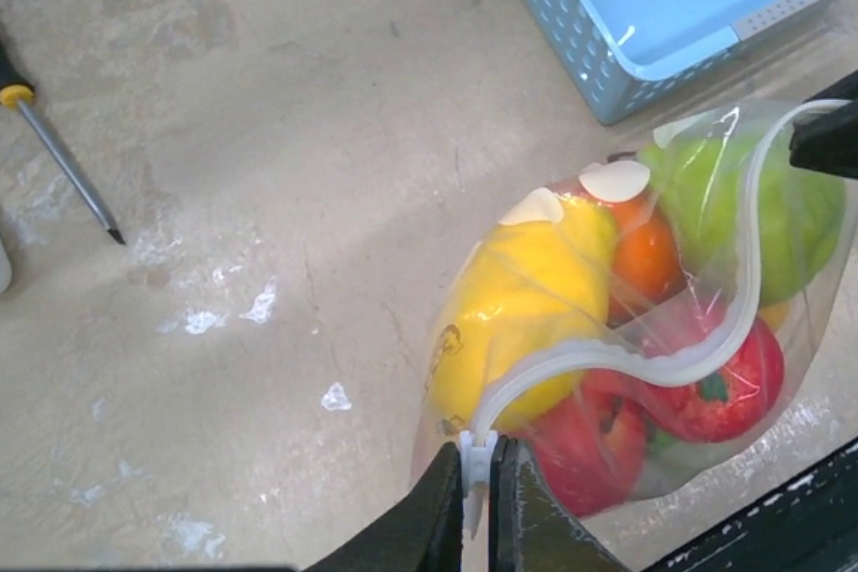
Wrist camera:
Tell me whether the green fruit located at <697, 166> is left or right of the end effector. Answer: right
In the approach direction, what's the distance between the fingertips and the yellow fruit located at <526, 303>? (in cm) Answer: 7.8 cm
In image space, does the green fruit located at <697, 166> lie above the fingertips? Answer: yes
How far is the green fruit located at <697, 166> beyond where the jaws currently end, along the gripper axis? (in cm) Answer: 12.6 cm
